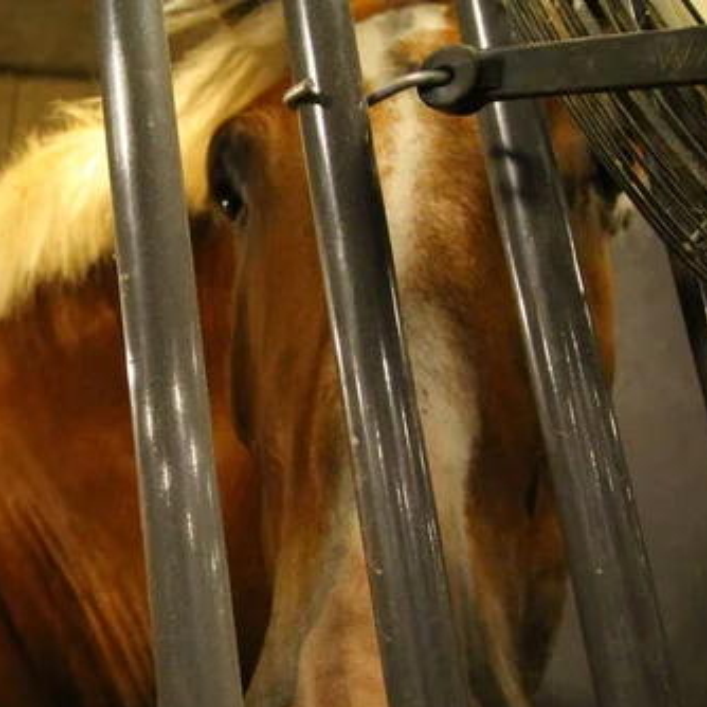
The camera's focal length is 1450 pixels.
Query: What depth would a depth sensor at the camera report for the metal clip?
Result: about 562 millimeters
